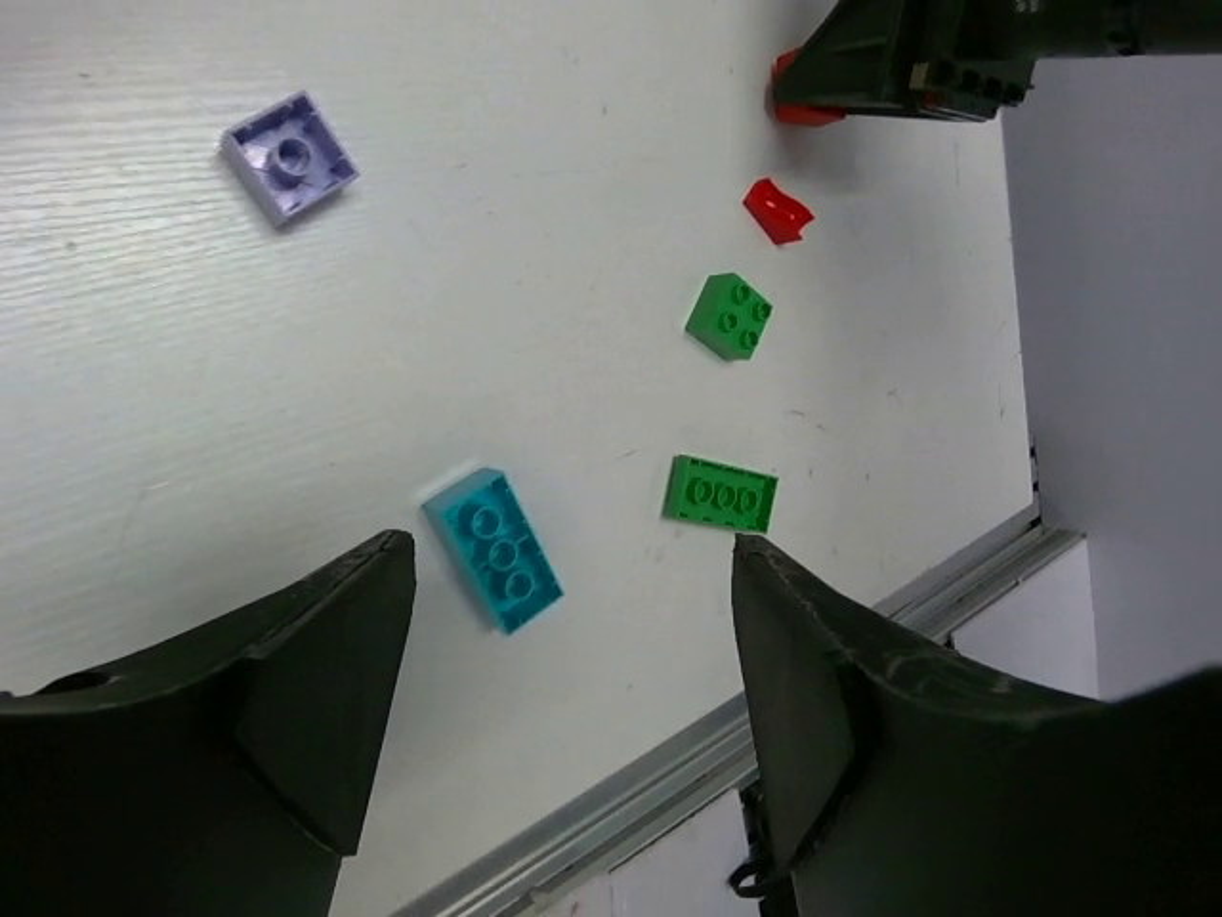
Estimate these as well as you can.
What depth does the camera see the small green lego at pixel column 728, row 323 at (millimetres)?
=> 367 millimetres
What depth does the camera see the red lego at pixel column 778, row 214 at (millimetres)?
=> 388 millimetres
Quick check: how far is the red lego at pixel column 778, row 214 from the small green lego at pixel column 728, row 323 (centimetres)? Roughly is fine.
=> 7 centimetres
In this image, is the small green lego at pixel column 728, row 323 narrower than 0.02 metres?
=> Nope
